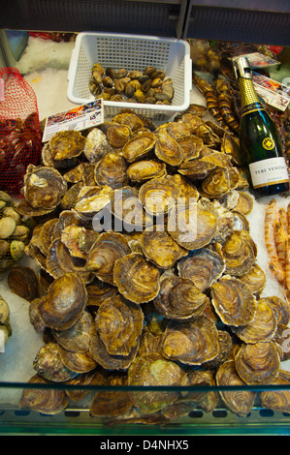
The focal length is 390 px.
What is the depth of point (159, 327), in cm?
62.1
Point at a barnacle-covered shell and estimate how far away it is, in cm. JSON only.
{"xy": [119, 324], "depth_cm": 57.9}
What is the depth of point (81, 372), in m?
0.582
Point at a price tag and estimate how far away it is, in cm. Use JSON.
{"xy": [75, 119], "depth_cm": 77.8}
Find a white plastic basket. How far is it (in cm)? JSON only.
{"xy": [131, 61], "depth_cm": 97.6}
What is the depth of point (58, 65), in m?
1.043
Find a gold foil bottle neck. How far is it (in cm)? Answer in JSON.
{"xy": [247, 92], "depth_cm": 87.6}
